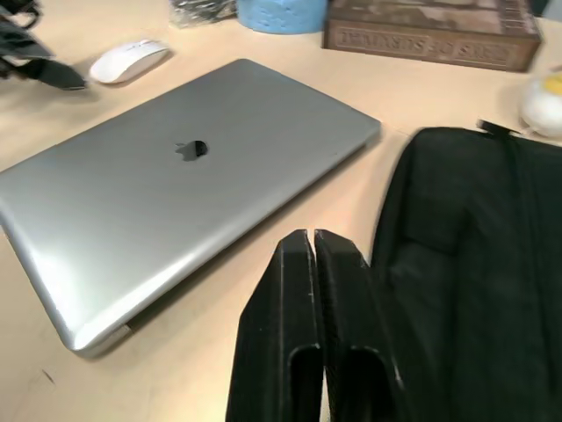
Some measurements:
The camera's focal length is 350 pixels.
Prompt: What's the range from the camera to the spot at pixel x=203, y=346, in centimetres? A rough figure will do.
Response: Around 20 cm

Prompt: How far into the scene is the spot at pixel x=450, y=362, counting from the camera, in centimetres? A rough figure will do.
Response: Around 18 cm

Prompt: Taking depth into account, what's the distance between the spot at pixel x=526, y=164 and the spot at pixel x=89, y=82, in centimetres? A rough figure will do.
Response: Around 46 cm

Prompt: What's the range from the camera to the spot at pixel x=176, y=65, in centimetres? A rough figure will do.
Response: Around 44 cm

